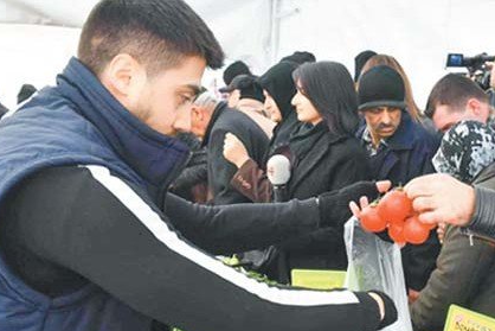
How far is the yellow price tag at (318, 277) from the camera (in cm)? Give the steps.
Opposite edges: (290, 279), (345, 280)
Real size ~ 18.0 cm
Size in pixels = sqrt((345 - 290)**2 + (280 - 279)**2) = 55 px
Focal length ~ 740 px
Depth = focal length * real size / size in pixels = 740 * 18.0 / 55 = 242.2 cm
